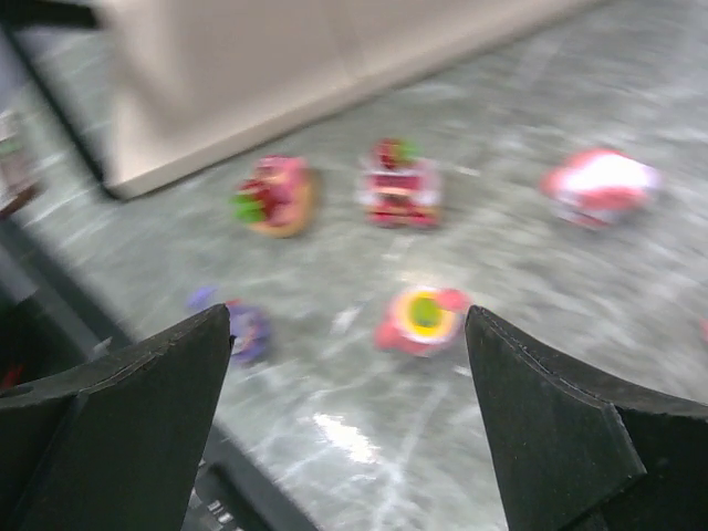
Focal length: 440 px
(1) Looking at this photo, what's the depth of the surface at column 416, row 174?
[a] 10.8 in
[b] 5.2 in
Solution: [a] 10.8 in
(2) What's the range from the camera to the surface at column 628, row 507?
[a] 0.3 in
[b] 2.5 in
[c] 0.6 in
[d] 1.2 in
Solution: [b] 2.5 in
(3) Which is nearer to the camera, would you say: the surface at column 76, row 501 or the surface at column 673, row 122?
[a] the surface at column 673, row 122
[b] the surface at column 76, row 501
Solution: [b] the surface at column 76, row 501
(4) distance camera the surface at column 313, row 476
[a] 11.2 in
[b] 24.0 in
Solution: [a] 11.2 in
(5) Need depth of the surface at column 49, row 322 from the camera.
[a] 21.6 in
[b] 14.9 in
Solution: [b] 14.9 in
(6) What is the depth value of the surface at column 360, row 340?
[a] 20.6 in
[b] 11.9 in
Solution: [b] 11.9 in
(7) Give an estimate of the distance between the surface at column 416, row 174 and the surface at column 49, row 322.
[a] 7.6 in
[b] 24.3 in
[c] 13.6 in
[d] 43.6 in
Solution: [c] 13.6 in
